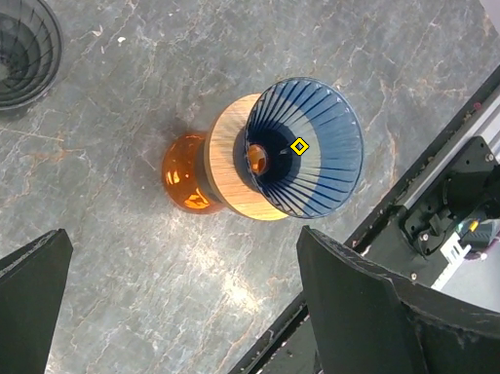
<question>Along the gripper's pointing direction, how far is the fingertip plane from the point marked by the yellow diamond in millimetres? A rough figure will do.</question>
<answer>158</answer>
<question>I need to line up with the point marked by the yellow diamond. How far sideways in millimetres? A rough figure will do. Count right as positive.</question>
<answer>92</answer>
